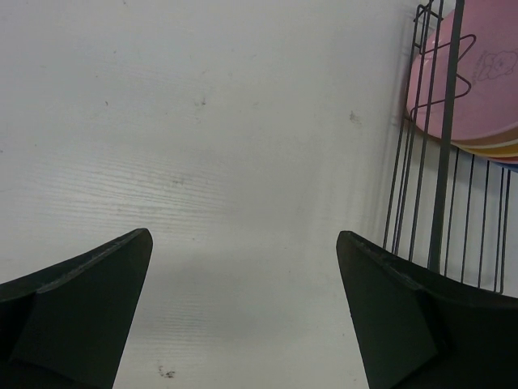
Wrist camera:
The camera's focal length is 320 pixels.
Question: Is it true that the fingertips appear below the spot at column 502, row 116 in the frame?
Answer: Yes.

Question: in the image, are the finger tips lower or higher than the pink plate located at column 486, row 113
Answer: In the image, the finger tips appear lower than the pink plate located at column 486, row 113.

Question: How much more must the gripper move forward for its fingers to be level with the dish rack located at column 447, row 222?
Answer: Around 6.7 inches to go.

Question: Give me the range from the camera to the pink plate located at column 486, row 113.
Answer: That's 13.7 inches.

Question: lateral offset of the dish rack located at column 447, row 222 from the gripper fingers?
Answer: 10.6 inches to the right or so.

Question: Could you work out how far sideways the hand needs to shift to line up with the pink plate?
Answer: 10.3 inches to the right to line up with the pink plate.

